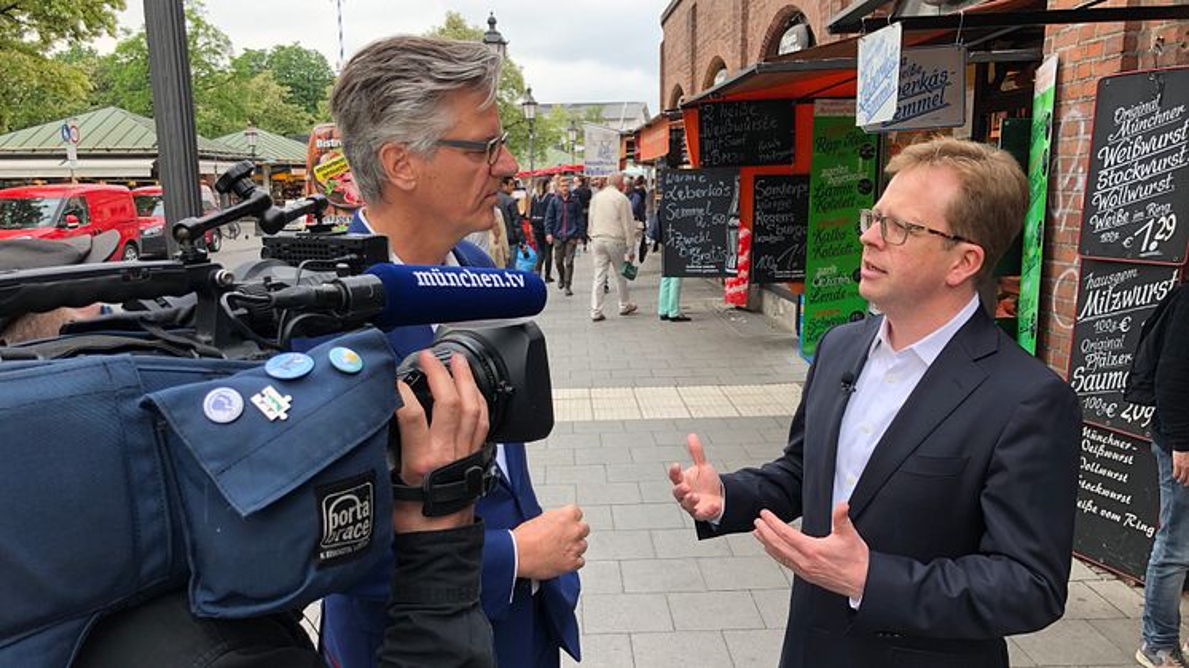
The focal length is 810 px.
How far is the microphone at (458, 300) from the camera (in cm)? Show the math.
Edge pixels: (385, 297), (545, 283)
Physical size across the view ≈ 22.6 cm
Apparent size = √((545 - 385)² + (297 - 283)²) = 161 px
Distance from the camera = focal length × physical size / apparent size = 810 × 22.6 / 161 = 113.7 cm
